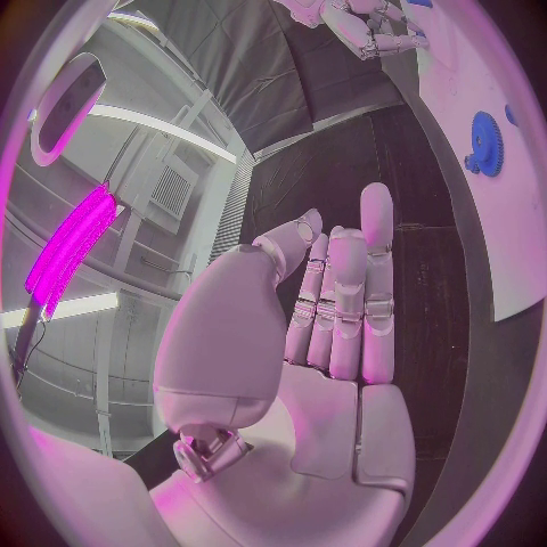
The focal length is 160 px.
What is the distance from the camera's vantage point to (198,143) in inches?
49.15

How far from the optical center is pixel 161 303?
134.6cm

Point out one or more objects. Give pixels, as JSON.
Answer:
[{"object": "gear", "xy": [483, 144]}]

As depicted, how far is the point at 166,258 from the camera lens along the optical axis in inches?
66.67

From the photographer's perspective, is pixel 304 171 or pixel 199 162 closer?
pixel 304 171

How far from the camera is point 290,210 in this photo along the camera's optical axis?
917 mm

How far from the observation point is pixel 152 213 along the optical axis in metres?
1.43

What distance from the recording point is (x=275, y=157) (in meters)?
1.18

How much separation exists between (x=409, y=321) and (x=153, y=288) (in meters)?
1.94

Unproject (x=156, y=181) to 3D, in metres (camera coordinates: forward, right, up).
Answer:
(1.274, -1.309, 0.818)

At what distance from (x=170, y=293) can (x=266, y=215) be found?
1.20 metres

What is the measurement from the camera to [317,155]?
0.89m

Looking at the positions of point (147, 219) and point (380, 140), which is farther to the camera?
point (147, 219)

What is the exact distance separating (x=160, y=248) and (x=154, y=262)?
165 mm

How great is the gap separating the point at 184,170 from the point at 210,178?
480 mm

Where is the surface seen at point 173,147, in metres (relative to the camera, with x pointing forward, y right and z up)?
(1.357, -1.217, 1.214)

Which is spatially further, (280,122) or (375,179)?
(280,122)

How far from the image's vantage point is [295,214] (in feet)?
2.88
